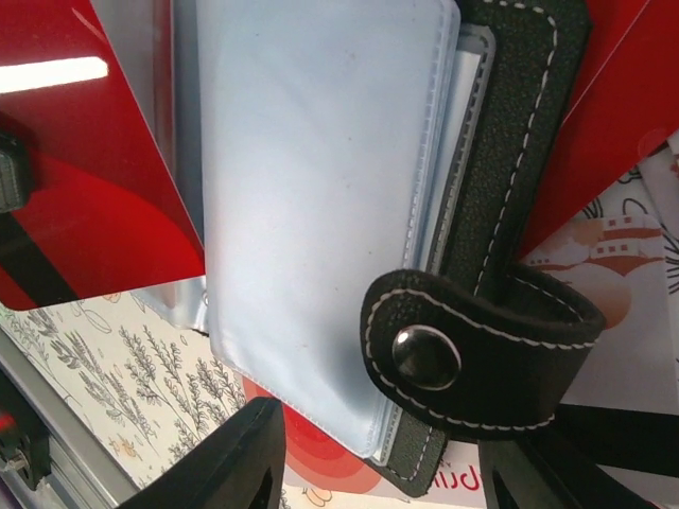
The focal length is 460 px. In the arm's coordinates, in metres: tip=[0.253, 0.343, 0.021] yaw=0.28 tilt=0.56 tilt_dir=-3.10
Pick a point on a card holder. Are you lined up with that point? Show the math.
Card holder: at (325, 71)
Where the gripper would land: (391, 416)
Gap right in the image ≈ -0.010 m
Gap up in the image ≈ 0.069 m
Image right, in the arm's axes = (cos(yaw), sin(yaw)) = (cos(0.28), sin(0.28)) = (0.961, 0.276)
Image up, in the arm's axes = (-sin(yaw), cos(yaw)) = (-0.276, 0.961)
Move = gap right * image right + gap up * image up = -0.010 * (0.961, 0.276) + 0.069 * (-0.276, 0.961) = (-0.029, 0.064) m
Target = tip + move = (0.253, 0.343) + (-0.029, 0.064) = (0.224, 0.407) m
Distance to move = sqrt((-0.029)^2 + 0.064^2) = 0.070 m
Lined up (within 0.02 m)? 0.070 >= 0.02, so no
